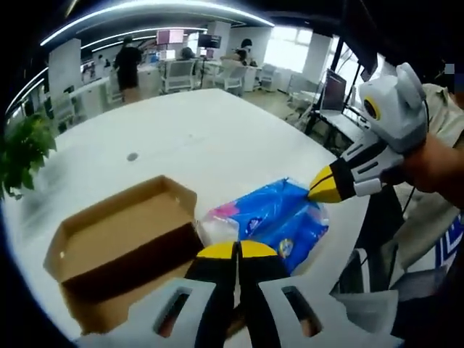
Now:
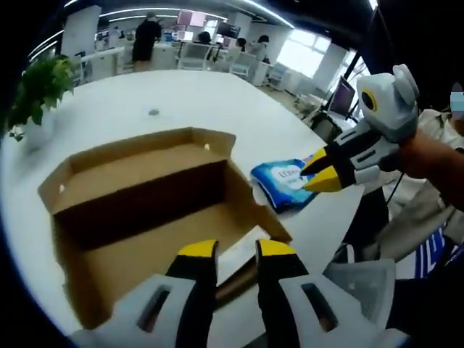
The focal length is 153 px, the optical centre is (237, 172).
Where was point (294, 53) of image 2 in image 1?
[279, 51]
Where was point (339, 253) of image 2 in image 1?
[350, 260]
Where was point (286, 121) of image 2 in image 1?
[276, 132]
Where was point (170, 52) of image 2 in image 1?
[155, 74]
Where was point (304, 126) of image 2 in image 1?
[299, 134]
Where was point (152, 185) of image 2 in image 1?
[127, 256]
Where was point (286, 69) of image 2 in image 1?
[275, 69]
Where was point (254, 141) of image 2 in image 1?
[238, 170]
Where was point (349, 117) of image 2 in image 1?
[345, 108]
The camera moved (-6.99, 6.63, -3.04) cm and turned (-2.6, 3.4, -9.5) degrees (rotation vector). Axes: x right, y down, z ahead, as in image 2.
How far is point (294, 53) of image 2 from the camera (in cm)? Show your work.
In image 1: (279, 51)
Lens distortion: too large to triangulate
Depth by eye ≈ 355.6 cm
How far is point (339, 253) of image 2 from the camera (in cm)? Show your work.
In image 1: (350, 260)
Lens distortion: too large to triangulate
Depth by eye ≈ 54.7 cm
